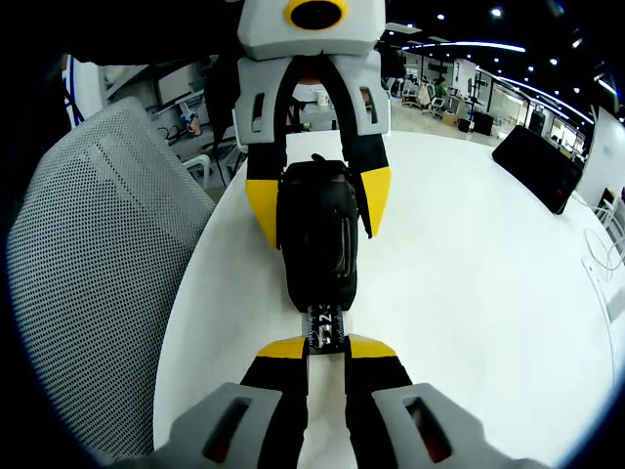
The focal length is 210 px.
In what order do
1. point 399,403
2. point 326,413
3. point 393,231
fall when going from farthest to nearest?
point 393,231 → point 326,413 → point 399,403

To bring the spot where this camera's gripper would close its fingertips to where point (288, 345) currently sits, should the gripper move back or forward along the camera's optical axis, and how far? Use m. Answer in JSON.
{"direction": "back", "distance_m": 0.033}

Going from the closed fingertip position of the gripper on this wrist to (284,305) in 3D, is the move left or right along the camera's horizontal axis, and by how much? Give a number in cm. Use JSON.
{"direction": "left", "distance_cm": 3.1}

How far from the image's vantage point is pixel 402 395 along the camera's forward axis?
50 millimetres

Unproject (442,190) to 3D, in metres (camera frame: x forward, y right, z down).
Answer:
(0.247, 0.170, -0.069)

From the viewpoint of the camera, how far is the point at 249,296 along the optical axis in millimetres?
154

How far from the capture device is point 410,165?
0.296 metres

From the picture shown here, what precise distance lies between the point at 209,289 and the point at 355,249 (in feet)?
0.426

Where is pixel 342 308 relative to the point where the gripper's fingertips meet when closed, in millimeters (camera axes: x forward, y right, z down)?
(4, 10, -17)

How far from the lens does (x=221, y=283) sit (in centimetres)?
16.3

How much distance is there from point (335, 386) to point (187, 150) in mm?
1244

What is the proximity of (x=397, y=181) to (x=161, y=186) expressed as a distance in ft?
0.987

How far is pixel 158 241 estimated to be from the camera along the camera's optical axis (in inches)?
6.81

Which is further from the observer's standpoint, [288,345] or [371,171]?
[371,171]

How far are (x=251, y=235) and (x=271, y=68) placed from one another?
15.5 centimetres

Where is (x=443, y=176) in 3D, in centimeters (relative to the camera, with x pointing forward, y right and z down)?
(27.3, 19.4, -10.0)

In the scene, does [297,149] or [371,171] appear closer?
[371,171]

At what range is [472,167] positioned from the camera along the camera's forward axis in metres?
0.306

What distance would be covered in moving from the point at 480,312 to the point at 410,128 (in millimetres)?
3272

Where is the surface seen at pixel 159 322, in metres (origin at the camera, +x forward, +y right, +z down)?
(0.150, -0.163, 0.084)

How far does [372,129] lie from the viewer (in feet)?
0.372

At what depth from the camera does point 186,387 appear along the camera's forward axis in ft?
0.320

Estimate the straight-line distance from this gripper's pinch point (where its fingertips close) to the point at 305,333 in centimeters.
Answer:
1.6

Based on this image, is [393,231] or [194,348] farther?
[393,231]

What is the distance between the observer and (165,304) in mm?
164

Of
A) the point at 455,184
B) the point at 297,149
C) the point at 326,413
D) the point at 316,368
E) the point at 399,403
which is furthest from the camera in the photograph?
the point at 297,149

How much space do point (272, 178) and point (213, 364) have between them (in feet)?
0.443
